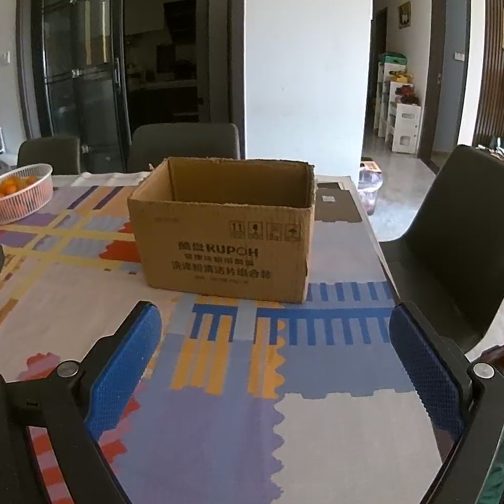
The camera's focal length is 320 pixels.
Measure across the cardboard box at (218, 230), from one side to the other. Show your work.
Real span ≈ 20.3 cm
Edges: (213, 294), (225, 159)
Span in pixels = √((225 − 213)² + (294 − 159)²) = 136 px
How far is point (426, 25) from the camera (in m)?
2.809
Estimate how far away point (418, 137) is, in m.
3.362
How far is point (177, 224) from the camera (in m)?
0.365
